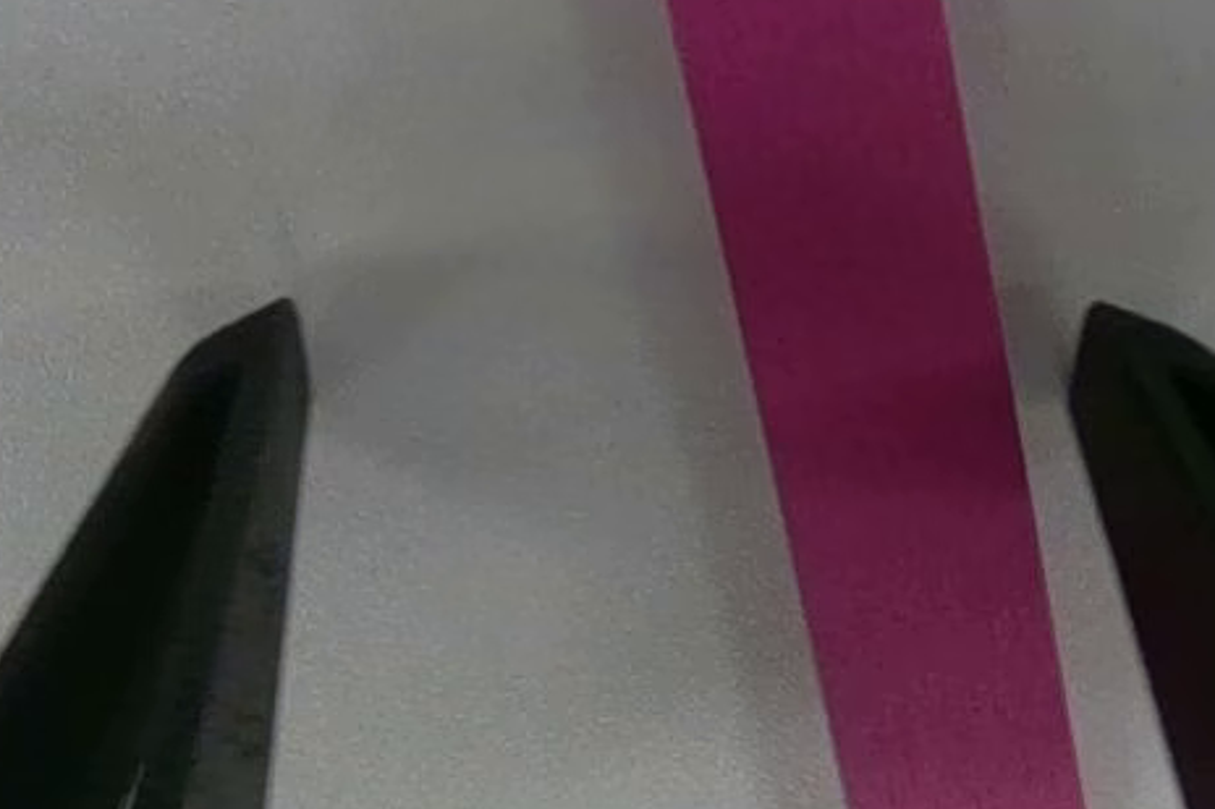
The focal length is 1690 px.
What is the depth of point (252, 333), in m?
0.114
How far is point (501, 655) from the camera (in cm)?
13.3
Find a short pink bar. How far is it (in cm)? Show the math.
Location: (865, 365)
Edges: (739, 331), (993, 280)
Apparent size = √((993 - 739)² + (331 - 280)²) = 259 px
Physical size ≈ 1.8 cm
Depth = focal length × physical size / apparent size = 1690 × 1.8 / 259 = 11.7 cm
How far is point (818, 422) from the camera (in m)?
0.121
